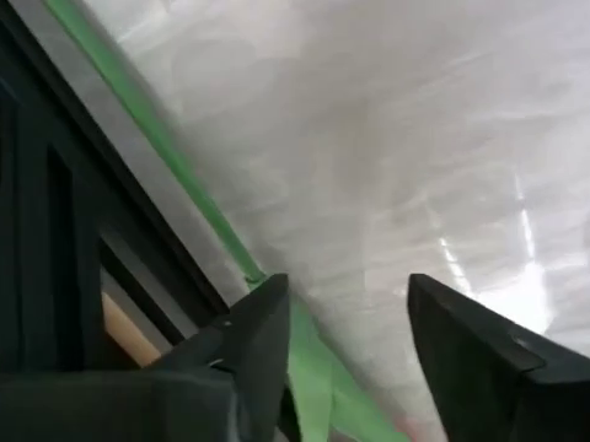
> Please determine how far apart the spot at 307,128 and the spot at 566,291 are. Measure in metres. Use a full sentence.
The vector from the spot at 307,128 to the spot at 566,291 has a length of 0.098 m.
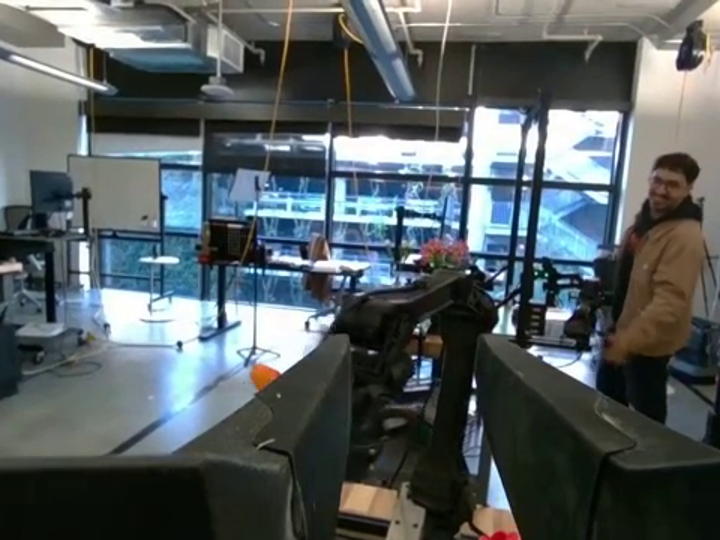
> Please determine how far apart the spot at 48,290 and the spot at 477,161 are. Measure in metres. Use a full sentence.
The vector from the spot at 48,290 to the spot at 477,161 has a length of 4.274 m.
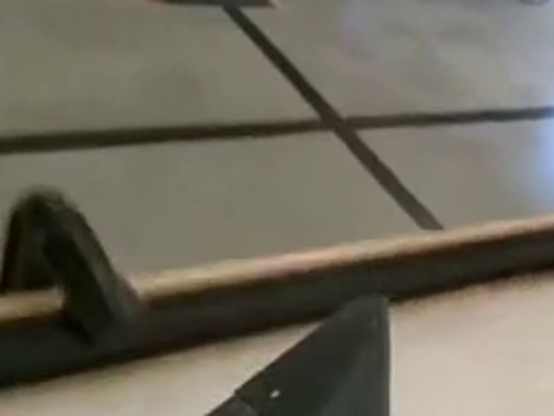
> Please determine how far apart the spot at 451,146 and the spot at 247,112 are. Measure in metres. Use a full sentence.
The vector from the spot at 451,146 to the spot at 247,112 has a length of 0.636 m.
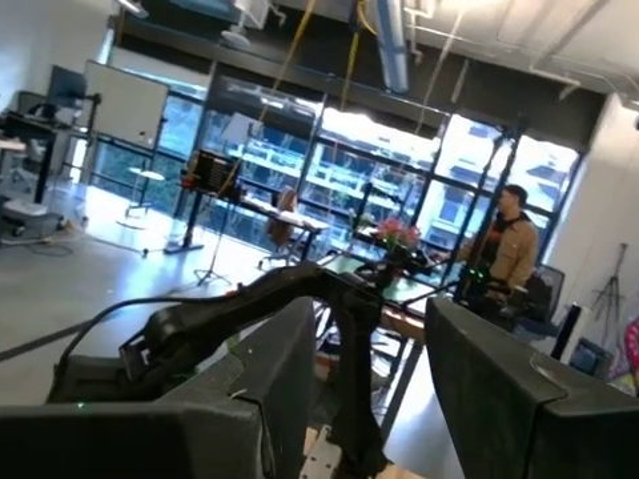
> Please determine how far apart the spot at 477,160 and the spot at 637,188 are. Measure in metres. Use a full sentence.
The vector from the spot at 477,160 to the spot at 637,188 has a length of 1.693 m.
